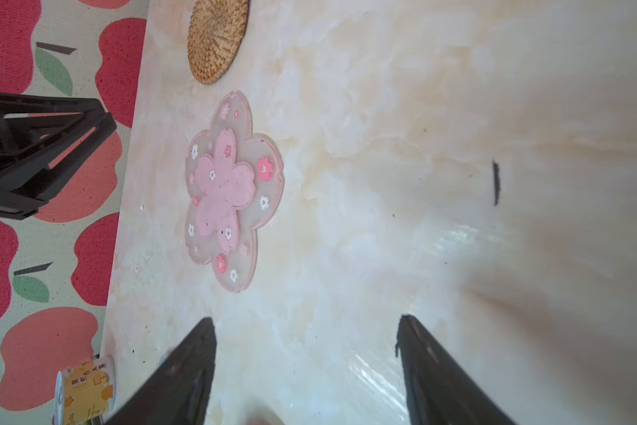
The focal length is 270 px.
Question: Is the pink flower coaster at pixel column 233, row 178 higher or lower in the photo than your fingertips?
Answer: higher

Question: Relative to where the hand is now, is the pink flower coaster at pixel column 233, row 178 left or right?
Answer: left

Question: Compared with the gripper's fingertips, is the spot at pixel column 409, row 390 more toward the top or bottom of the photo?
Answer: bottom

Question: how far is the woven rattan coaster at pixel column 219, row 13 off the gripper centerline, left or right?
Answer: 8.1 centimeters left

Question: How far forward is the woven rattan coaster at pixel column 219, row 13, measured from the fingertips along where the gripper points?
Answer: 23.2 centimeters

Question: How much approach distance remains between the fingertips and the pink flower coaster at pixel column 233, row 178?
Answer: 13.8 centimeters

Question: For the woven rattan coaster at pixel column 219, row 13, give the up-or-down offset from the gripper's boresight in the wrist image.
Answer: 10.5 centimeters up

